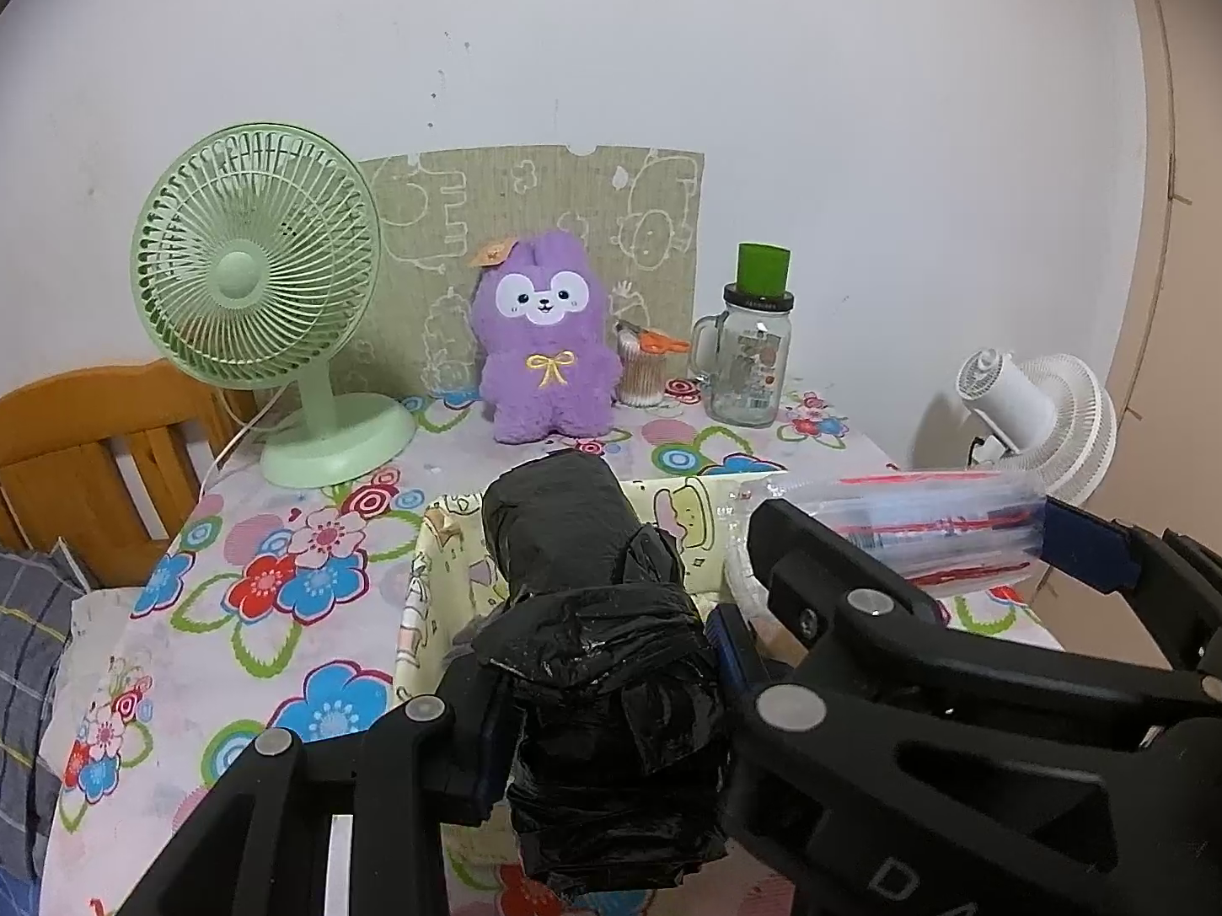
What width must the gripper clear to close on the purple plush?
Around 120 mm.
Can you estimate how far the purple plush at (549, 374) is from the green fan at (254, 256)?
Around 281 mm.
